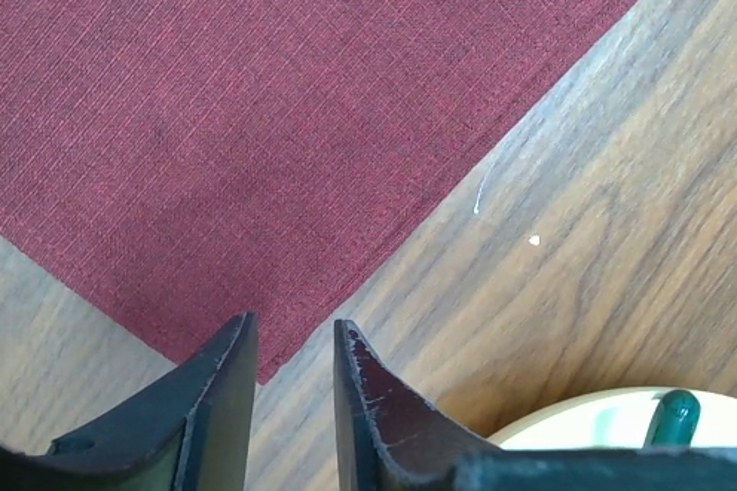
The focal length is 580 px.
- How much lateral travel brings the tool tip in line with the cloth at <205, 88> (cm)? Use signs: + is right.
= -2.9
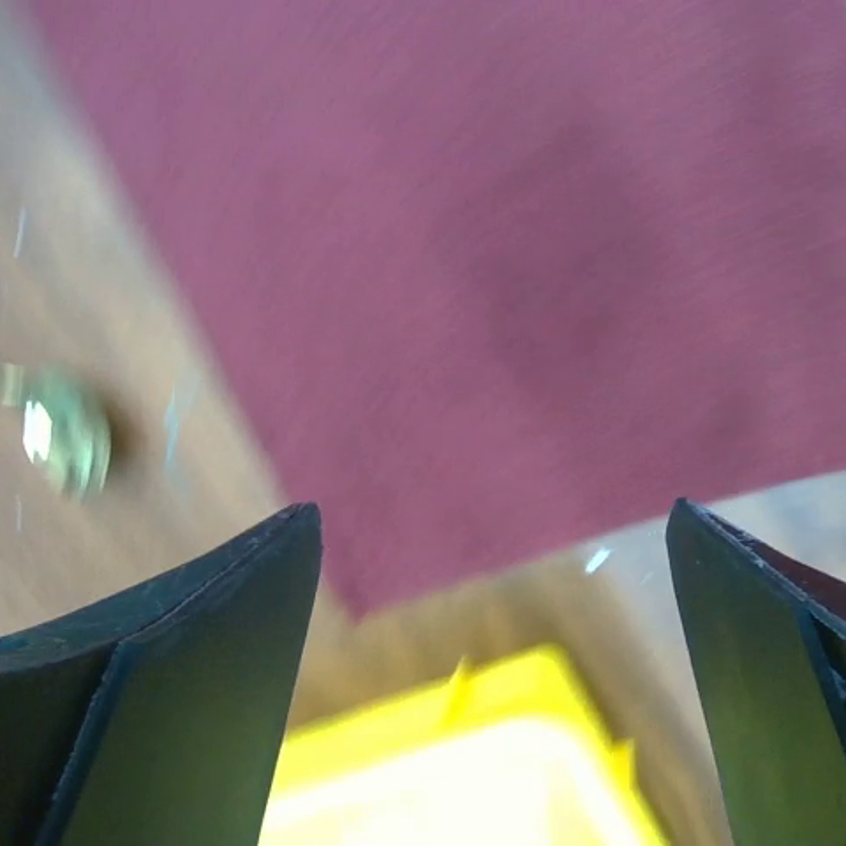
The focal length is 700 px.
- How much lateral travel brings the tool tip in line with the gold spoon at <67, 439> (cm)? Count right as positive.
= -16.7
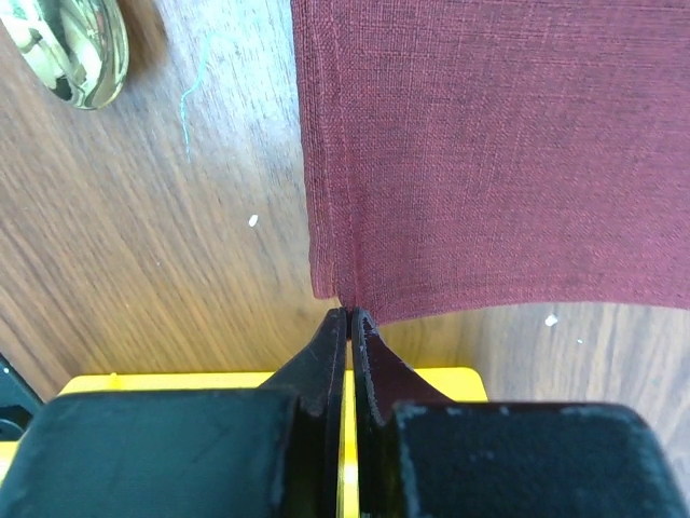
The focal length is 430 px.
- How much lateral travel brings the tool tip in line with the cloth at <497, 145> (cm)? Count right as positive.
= +5.2
